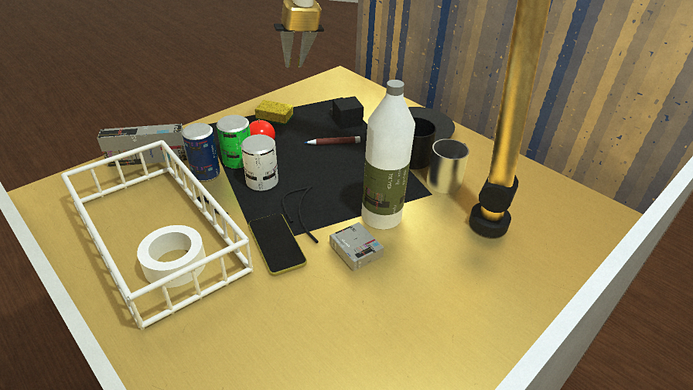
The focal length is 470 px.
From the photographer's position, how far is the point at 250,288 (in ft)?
2.790

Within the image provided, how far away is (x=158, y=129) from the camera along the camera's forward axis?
1093 millimetres

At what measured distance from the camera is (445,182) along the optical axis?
1.054 meters

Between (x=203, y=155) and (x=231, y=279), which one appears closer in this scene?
(x=231, y=279)

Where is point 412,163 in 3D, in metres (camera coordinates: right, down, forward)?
(0.160, -0.076, 1.129)

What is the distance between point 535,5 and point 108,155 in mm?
949

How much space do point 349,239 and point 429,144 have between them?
34.0 cm

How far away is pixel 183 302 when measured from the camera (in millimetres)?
807

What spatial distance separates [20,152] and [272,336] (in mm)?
2312

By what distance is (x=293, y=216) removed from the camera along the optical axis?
3.278ft

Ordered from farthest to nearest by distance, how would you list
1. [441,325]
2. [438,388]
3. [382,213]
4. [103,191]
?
[103,191], [382,213], [441,325], [438,388]

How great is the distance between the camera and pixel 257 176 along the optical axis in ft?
3.368

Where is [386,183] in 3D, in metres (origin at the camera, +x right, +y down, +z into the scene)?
(0.077, -0.022, 0.898)

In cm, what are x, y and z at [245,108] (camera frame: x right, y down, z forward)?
(-29.1, -24.8, 134.0)

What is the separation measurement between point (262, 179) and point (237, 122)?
15.2 cm

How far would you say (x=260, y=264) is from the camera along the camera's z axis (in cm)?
89.5

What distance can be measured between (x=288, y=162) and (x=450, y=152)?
39.0cm

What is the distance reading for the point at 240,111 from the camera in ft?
4.352

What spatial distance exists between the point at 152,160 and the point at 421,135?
663 millimetres

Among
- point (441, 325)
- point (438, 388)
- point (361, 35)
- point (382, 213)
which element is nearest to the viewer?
point (438, 388)

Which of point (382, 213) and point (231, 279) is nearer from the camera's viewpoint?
point (231, 279)

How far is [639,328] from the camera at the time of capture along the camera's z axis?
1.704m
